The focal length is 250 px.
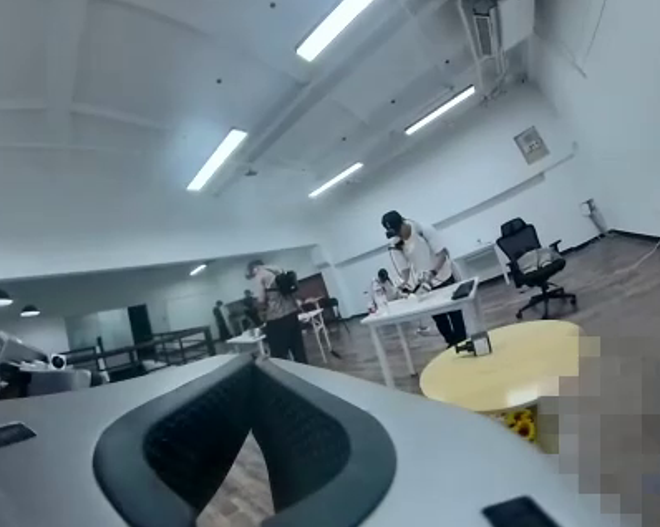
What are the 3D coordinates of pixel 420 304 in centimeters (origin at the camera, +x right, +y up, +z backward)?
(75.3, -33.9, -215.3)

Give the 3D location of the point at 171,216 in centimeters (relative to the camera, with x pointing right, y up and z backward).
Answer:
(-276.3, 80.1, -376.4)

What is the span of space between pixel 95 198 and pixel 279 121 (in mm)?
3202

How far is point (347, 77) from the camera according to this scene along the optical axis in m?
2.782

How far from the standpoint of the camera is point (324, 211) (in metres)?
6.924

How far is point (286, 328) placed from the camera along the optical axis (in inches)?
112.48

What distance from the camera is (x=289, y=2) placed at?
174.9 cm

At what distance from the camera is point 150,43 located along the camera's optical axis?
4.937 feet

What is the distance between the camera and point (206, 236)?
4283mm

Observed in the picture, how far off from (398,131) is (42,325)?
1070.2cm

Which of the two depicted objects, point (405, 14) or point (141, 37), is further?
point (405, 14)

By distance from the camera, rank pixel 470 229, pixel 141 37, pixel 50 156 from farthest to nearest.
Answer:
pixel 470 229, pixel 50 156, pixel 141 37

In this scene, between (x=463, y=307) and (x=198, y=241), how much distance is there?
4.119 metres

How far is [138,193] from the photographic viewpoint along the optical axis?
3.287 meters

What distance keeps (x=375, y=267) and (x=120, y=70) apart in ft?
20.483

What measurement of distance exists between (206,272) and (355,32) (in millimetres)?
8090

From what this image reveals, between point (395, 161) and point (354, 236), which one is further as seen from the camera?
point (354, 236)

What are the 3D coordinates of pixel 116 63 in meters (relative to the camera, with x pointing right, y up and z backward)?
(-2.116, 2.123, -1.485)

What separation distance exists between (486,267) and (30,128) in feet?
25.765

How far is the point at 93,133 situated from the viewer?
2.086 metres

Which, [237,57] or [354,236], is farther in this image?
[354,236]

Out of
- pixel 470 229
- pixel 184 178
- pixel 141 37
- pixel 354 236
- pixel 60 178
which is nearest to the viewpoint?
pixel 141 37

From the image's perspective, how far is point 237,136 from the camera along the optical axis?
2.314 m
